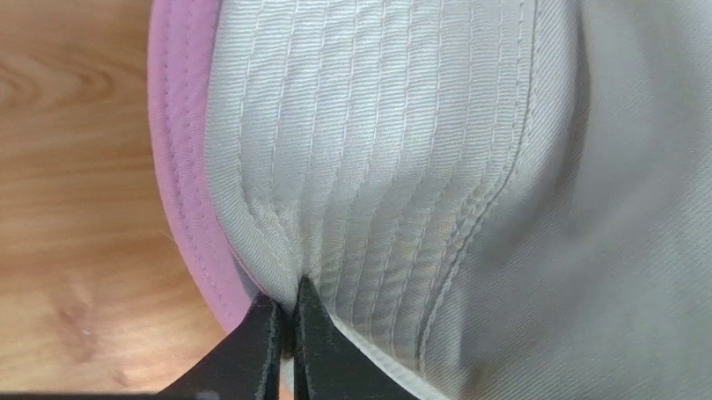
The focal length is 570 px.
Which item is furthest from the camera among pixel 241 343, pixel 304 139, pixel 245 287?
pixel 304 139

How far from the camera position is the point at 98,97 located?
22.5cm

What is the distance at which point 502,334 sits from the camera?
0.600ft

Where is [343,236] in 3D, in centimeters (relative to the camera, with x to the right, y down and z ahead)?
(-0.4, 1.1, 16.6)

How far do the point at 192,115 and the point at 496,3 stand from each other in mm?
107

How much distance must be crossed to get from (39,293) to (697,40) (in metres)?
0.242

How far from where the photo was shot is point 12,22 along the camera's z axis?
8.05 inches

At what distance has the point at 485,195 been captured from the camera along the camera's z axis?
187 millimetres

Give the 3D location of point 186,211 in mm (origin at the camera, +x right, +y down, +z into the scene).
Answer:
(-43, 3, 141)

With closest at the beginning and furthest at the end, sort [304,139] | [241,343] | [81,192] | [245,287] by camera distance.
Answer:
[241,343]
[245,287]
[304,139]
[81,192]

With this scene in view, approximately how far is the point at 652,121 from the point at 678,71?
0.053 ft

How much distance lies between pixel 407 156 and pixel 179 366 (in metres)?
0.150

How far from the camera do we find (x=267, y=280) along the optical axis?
5.15 inches

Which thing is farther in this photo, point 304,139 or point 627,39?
point 627,39

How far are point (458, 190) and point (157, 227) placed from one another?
13.3 centimetres

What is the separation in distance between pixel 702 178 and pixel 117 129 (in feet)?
0.677

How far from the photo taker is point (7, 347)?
20.4 centimetres

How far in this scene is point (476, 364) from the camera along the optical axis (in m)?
0.183

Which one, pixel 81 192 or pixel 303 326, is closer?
pixel 303 326

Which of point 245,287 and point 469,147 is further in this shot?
point 469,147

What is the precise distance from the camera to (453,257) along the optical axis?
18.4 centimetres

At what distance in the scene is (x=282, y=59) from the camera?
0.156 meters

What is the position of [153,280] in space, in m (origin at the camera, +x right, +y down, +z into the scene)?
(-0.089, 0.035, 0.242)
